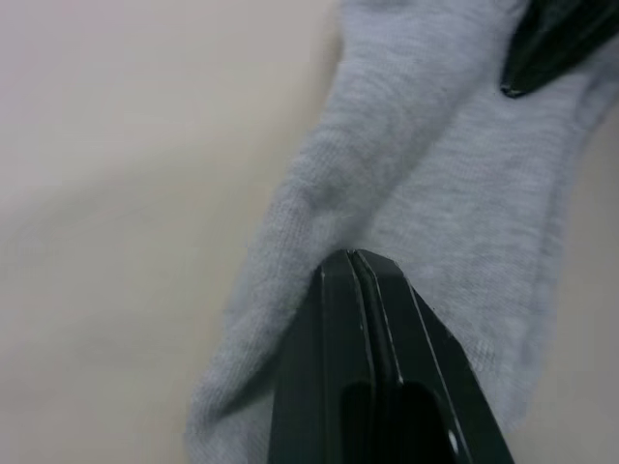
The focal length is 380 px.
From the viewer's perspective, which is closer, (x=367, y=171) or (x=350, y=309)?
(x=350, y=309)

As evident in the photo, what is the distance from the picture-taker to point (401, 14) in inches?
4.36

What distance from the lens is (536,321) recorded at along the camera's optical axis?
3.35 inches

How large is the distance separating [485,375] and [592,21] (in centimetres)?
10.6

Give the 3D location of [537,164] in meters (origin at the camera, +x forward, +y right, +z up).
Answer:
(0.103, 0.062, 0.018)

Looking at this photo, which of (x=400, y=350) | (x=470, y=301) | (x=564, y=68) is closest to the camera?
(x=400, y=350)

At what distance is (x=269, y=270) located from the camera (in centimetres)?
7.9

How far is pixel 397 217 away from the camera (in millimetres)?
95

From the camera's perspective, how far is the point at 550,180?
0.102 m

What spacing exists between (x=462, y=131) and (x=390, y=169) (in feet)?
0.091

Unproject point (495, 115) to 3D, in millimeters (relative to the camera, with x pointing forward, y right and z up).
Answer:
(109, 54, 33)

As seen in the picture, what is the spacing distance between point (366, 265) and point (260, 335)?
25 millimetres

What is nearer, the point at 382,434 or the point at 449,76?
the point at 382,434

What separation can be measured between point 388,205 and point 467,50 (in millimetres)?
54

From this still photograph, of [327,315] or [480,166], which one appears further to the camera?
[480,166]

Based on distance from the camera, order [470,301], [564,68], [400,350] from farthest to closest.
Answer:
[564,68]
[470,301]
[400,350]

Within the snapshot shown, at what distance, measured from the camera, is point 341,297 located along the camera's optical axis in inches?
2.74

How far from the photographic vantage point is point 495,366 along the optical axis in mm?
79

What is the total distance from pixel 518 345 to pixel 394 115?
0.060 metres

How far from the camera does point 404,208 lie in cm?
9.6

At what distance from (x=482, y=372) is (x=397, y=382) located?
0.032 meters

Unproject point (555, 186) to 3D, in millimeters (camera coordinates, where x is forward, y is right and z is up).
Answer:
(101, 66, 12)

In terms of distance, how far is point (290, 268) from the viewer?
7.9cm
